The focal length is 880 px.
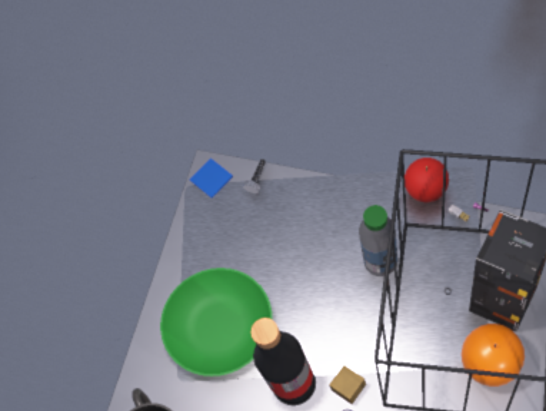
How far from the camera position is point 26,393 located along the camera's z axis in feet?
6.999

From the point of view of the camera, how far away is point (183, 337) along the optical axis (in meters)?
1.210

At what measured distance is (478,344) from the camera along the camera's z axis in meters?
1.076

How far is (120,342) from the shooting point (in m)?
2.150

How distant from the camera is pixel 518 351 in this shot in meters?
1.070

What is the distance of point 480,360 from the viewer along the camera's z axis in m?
1.068
